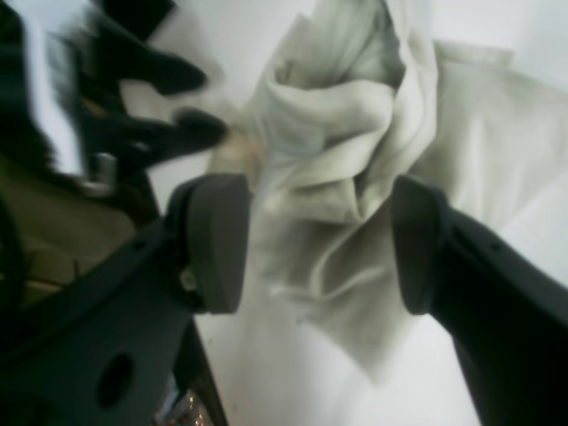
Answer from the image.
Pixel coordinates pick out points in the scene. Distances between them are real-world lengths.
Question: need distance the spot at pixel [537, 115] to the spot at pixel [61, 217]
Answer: Straight line: 0.877 m.

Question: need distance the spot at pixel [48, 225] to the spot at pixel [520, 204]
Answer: Straight line: 0.870 m.

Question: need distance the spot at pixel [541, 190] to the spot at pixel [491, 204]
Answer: Straight line: 0.028 m.

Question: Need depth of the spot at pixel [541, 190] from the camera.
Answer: Estimated at 0.175 m.

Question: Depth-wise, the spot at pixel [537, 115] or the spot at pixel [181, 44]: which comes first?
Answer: Closer: the spot at pixel [537, 115]

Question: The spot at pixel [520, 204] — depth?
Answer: 0.179 m or so.

